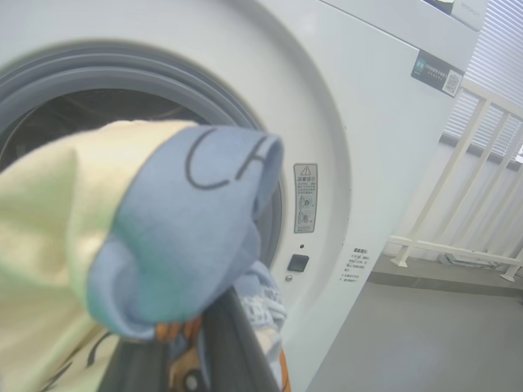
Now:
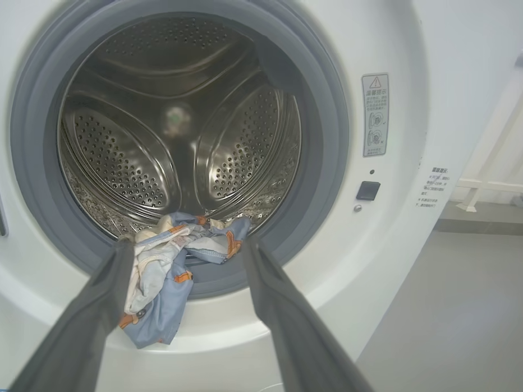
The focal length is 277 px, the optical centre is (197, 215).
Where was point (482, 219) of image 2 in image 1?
[411, 274]
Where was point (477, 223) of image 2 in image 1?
[407, 278]
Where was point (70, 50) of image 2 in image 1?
[12, 108]
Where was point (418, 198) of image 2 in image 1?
[341, 274]
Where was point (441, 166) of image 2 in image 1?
[362, 247]
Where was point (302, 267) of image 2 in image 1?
hidden
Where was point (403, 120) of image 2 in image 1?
[329, 204]
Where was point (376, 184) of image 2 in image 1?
[306, 258]
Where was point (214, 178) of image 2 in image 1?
hidden
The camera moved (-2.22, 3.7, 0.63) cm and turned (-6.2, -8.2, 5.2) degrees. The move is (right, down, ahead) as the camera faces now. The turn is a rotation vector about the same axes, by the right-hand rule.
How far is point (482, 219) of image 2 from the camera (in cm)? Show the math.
Same point in image 1: (411, 274)
Lens distortion: too large to triangulate
Estimated depth ≈ 129.3 cm
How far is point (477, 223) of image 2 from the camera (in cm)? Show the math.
Same point in image 1: (407, 278)
Lens distortion: too large to triangulate
Estimated depth ≈ 129.1 cm
